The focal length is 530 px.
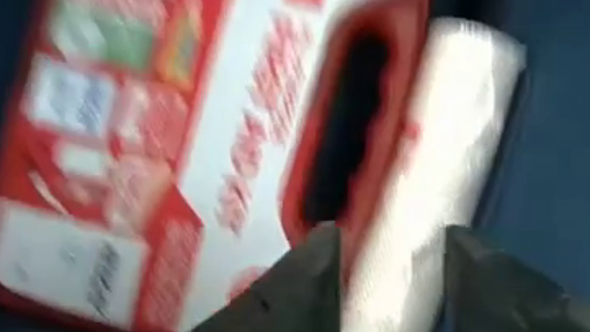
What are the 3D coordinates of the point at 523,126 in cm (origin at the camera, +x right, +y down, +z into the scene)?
(10.3, -1.8, 22.8)

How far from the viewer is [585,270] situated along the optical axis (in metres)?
0.173

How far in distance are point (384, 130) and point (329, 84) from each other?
38 millimetres

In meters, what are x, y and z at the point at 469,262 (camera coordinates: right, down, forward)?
(0.028, 0.016, 0.084)

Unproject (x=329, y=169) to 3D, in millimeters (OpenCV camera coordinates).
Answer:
(17, 2, 258)

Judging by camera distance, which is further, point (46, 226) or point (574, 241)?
point (46, 226)

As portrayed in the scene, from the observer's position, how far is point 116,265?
24.6cm

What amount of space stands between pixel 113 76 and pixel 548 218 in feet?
0.630

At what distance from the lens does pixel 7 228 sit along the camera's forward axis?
246mm

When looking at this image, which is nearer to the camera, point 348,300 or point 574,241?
point 574,241

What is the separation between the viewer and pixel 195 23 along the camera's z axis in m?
0.238

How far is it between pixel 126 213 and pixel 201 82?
2.64 inches

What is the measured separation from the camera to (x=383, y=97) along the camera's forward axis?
259 millimetres

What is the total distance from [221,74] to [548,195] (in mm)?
148

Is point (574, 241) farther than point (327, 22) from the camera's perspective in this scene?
No

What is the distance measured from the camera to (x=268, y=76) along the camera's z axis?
24.0 cm

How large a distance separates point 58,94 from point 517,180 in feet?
0.668

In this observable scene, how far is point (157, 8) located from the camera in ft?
0.780

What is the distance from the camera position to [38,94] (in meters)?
0.241

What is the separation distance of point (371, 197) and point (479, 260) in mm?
173

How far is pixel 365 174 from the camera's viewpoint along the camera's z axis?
0.260 metres
